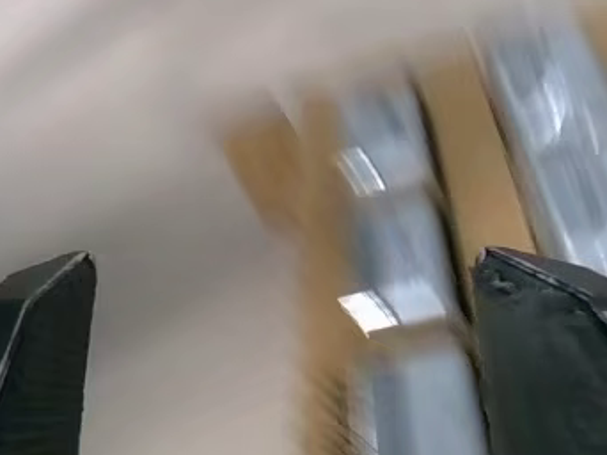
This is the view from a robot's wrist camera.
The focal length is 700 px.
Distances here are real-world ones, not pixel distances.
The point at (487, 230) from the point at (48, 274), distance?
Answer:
12.9 cm
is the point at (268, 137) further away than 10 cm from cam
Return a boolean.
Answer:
true
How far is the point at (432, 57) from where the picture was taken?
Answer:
23.6 cm
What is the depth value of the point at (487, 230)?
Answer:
18.7 cm
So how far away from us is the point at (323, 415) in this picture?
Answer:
17.5 cm
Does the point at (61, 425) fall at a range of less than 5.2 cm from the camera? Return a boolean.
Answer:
false
